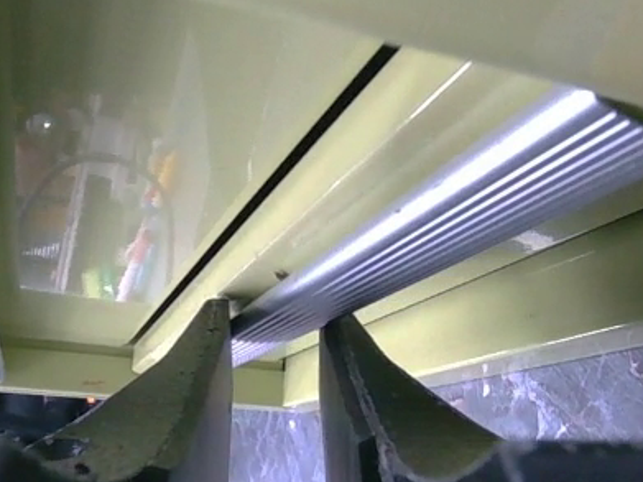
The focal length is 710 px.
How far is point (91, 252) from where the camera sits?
155 millimetres

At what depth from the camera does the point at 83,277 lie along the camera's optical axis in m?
0.175

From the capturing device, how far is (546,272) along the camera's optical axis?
160 mm

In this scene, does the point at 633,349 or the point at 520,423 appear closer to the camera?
the point at 633,349

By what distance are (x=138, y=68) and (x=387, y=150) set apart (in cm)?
3.4

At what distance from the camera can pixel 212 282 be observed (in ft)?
0.501

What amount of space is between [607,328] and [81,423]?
0.348 feet

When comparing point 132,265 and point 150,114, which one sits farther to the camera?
point 132,265

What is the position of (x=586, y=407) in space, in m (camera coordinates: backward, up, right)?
(-0.156, -0.036, 0.057)

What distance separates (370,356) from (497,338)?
7.3cm

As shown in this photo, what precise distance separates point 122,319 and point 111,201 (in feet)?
0.329

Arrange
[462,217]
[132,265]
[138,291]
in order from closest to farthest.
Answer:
1. [462,217]
2. [132,265]
3. [138,291]

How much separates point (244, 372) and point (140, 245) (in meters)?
0.158

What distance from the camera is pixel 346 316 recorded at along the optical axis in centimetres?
13.1

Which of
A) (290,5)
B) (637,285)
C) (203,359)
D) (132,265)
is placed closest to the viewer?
(290,5)

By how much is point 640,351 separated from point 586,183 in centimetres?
8.8

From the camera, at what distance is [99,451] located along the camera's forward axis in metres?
0.072

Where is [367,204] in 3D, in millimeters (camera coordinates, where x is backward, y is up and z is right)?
(-90, 5, 6)

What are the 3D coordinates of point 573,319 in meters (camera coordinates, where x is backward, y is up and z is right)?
(-0.152, -0.017, 0.053)

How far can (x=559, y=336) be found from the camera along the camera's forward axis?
15.6 cm

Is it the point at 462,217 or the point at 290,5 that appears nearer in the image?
the point at 290,5

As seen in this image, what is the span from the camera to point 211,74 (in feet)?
0.297

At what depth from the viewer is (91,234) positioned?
0.474 ft
